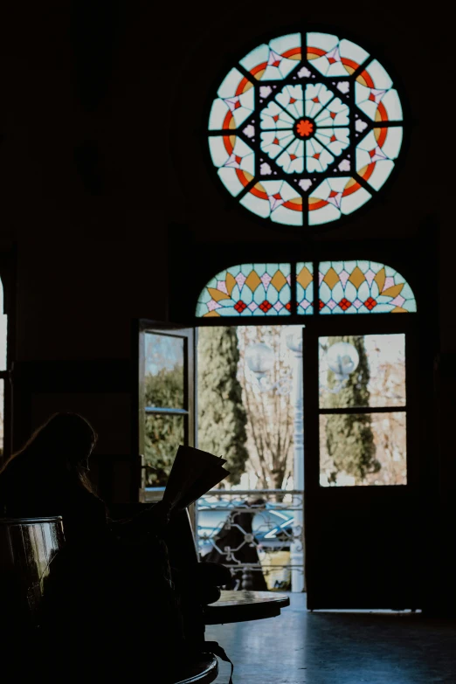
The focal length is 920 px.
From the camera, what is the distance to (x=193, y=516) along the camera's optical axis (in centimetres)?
707

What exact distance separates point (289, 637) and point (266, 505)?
4.03 meters

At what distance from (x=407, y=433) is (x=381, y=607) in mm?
1267

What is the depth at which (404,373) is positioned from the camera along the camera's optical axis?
6.79 metres

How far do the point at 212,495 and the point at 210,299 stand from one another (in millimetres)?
3368

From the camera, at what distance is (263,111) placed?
23.9 ft

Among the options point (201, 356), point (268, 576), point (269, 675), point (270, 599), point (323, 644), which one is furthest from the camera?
point (201, 356)

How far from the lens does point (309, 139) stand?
23.7 feet

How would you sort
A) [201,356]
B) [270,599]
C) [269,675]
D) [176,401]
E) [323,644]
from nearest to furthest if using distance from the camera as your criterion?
[270,599] < [269,675] < [323,644] < [176,401] < [201,356]

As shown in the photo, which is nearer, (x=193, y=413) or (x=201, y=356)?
(x=193, y=413)

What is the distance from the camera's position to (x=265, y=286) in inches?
278

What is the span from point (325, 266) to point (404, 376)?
3.39 ft

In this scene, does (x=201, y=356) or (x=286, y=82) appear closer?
(x=286, y=82)

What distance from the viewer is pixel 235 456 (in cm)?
1658

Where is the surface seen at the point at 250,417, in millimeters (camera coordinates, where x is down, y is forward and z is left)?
(1397, 17094, -414)

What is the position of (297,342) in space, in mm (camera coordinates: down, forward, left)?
(0, 10070, -761)

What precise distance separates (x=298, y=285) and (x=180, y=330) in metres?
0.99

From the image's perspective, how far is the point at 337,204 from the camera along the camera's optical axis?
7133 mm

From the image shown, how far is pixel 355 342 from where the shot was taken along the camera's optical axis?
682 centimetres

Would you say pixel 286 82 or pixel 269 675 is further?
pixel 286 82

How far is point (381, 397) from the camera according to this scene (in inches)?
267

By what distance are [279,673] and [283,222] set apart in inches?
141

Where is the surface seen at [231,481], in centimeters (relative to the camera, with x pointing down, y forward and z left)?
(255, 1678, -7)
